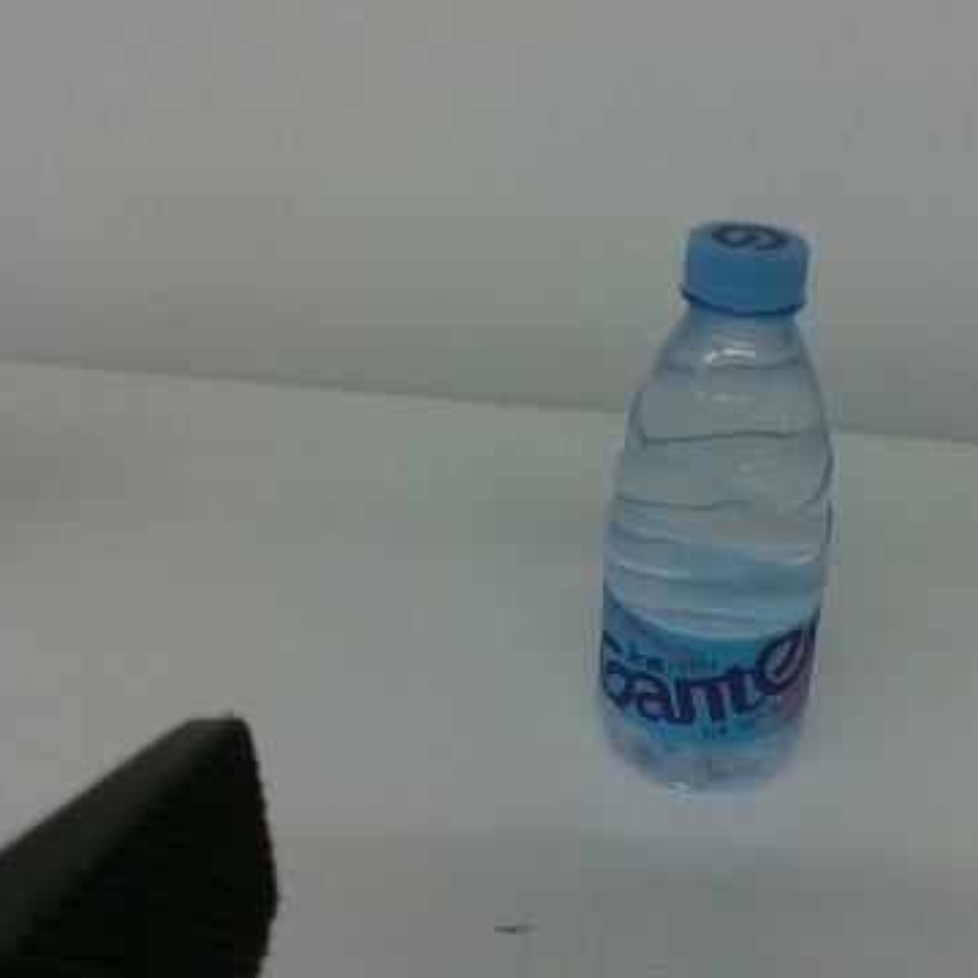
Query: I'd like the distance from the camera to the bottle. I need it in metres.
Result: 0.329 m or so.
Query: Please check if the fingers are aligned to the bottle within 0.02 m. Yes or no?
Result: no
